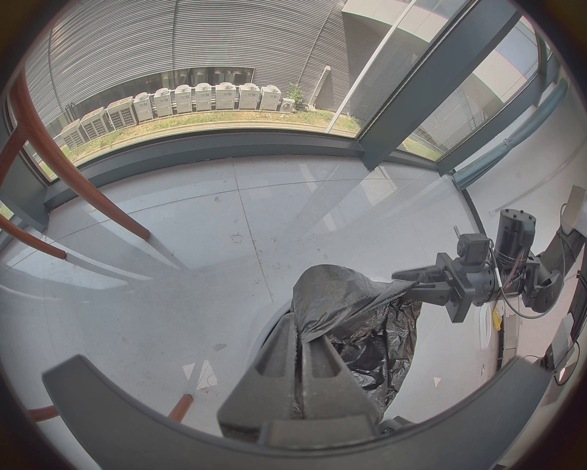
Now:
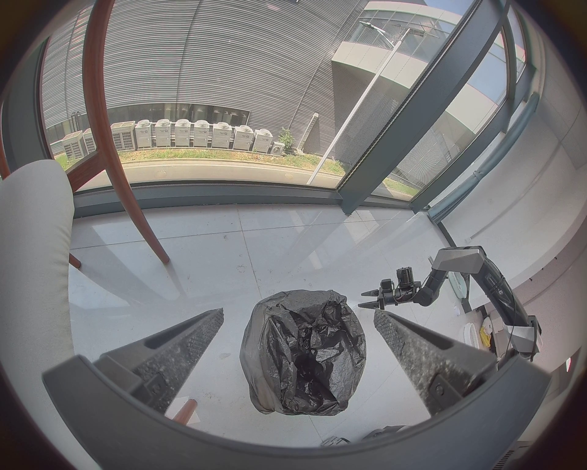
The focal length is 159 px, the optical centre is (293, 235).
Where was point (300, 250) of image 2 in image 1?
[313, 212]
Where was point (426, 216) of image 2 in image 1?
[451, 180]
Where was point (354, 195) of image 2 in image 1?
[377, 149]
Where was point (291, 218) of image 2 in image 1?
[301, 173]
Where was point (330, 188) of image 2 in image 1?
[348, 137]
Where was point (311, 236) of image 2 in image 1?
[327, 194]
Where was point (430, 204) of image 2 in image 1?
[456, 168]
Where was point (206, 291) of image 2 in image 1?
[194, 269]
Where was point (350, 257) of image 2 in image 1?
[373, 221]
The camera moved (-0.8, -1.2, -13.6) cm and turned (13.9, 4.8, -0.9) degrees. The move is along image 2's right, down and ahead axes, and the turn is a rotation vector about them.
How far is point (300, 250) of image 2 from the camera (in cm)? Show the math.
Same point in image 1: (313, 212)
Lens distortion: small
Corrected for the turn = (313, 212) rotated by (-13.9, -4.8, 0.9) degrees = (299, 251)
Shift in x = 299 − 300 = -1 px, too small to triangulate
Estimated depth ≈ 67.5 cm
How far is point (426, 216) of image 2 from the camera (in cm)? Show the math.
Same point in image 1: (451, 180)
Lens distortion: too large to triangulate
Estimated depth ≈ 211.6 cm
